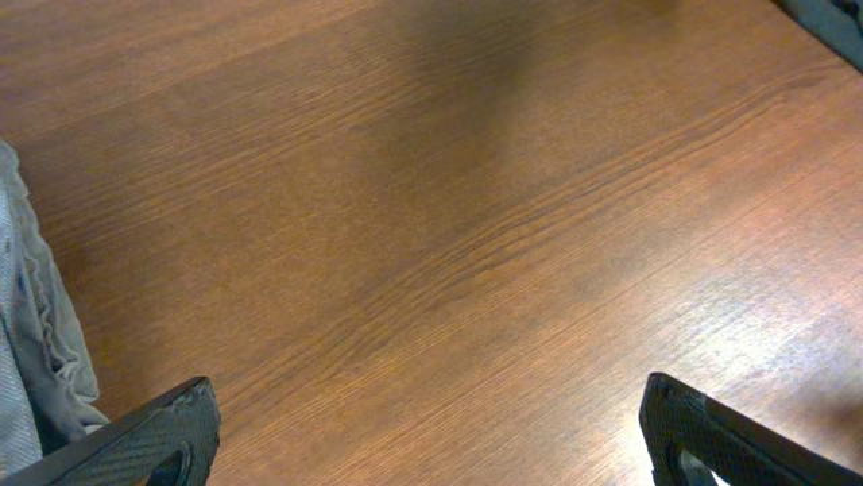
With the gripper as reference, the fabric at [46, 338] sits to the left.
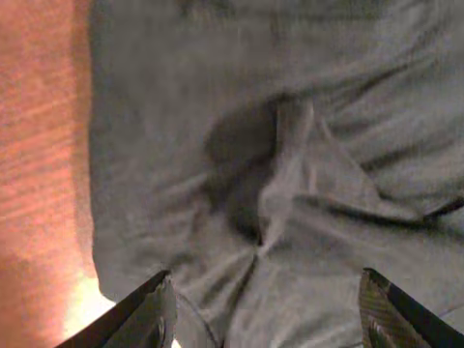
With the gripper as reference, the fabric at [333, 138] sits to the right.
